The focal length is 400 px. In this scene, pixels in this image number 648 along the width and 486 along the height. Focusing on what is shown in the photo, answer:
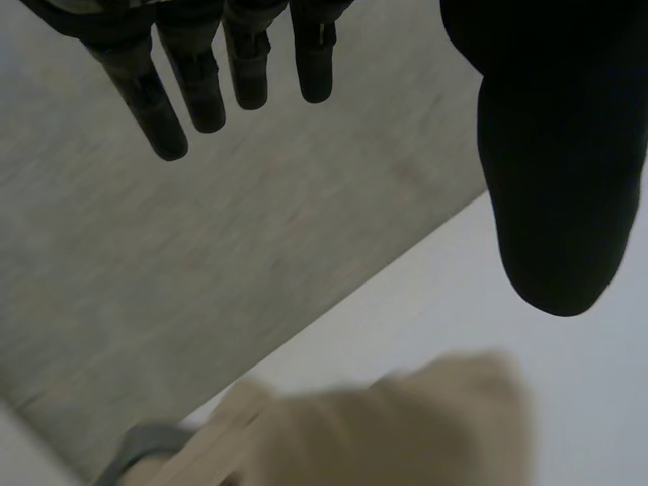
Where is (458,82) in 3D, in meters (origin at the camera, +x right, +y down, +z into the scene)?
(0.210, -0.259, 0.625)

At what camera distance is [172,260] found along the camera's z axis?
0.514 m

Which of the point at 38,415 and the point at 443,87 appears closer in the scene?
the point at 38,415

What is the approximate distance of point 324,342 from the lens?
19.68 inches

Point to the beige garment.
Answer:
(405, 436)

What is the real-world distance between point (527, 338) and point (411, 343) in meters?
0.112

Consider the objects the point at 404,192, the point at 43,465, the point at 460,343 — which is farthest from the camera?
the point at 404,192

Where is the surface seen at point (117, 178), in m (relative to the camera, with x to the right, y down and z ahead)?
(-0.255, -0.083, 0.486)

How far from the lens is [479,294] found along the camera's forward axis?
40.3 centimetres

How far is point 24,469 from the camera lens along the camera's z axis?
0.425 metres

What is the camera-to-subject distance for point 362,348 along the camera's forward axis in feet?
1.430

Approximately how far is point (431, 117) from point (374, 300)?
301 mm

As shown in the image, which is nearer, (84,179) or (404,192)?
(84,179)

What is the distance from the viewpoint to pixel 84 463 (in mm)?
499

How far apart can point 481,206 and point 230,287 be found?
39.3 cm

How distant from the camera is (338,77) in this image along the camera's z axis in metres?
0.564

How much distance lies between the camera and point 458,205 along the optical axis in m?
0.643

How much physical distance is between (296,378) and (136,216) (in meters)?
0.281
